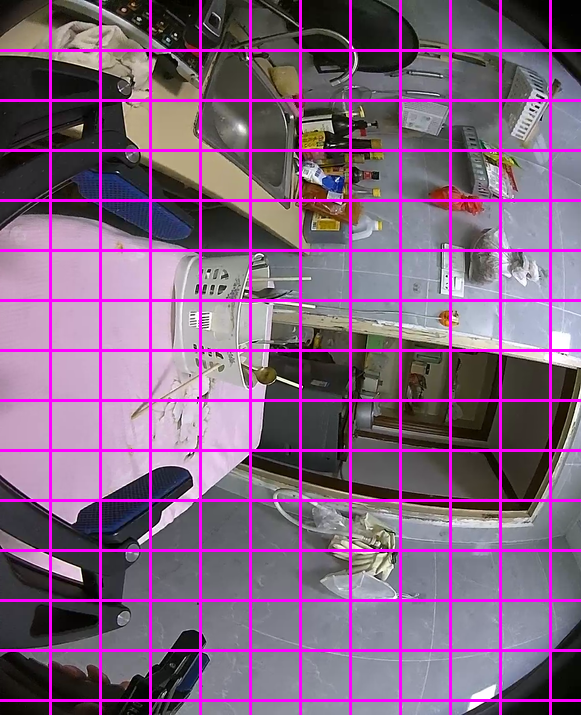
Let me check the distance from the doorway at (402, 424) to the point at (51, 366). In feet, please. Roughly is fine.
Approximately 7 ft.

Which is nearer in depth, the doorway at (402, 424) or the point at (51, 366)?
The point at (51, 366).

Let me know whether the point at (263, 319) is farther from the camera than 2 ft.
No.

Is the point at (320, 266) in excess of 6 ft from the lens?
No.

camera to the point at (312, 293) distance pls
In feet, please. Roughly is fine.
Approximately 3 ft.

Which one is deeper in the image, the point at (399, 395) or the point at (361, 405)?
The point at (399, 395).

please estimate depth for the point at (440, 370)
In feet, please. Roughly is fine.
Approximately 6 ft.

